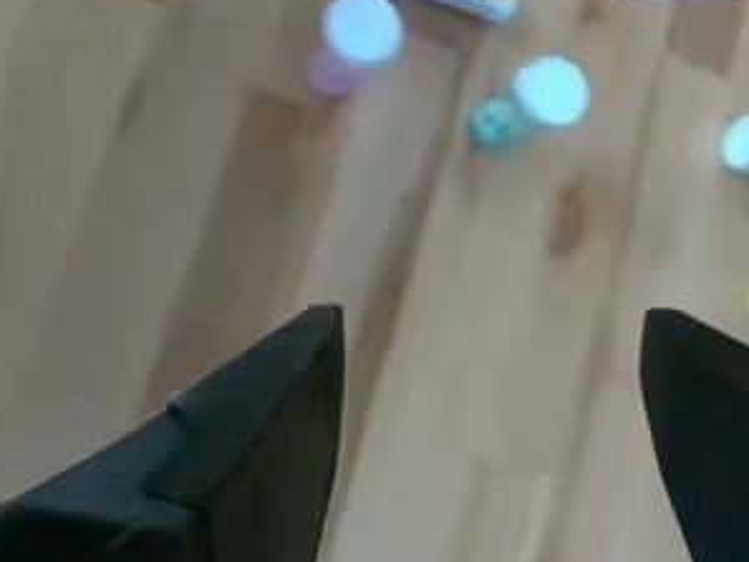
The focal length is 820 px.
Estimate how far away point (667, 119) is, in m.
0.399
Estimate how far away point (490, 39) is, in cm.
37.4
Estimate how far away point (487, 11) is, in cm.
36.5
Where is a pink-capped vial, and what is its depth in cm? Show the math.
Pixel: (364, 31)
Opposite edges: (322, 35), (397, 57)
Apparent span = sqrt((397 - 322)**2 + (57 - 35)**2) = 78 px
Physical span ~ 2.8 cm
Depth = focal length * physical span / apparent span = 820 * 2.8 / 78 = 29.4 cm
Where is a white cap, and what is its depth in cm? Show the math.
Pixel: (548, 84)
Opposite edges: (537, 62), (569, 125)
Apparent span = sqrt((569 - 537)**2 + (125 - 62)**2) = 71 px
Physical span ~ 2.7 cm
Depth = focal length * physical span / apparent span = 820 * 2.7 / 71 = 31.2 cm
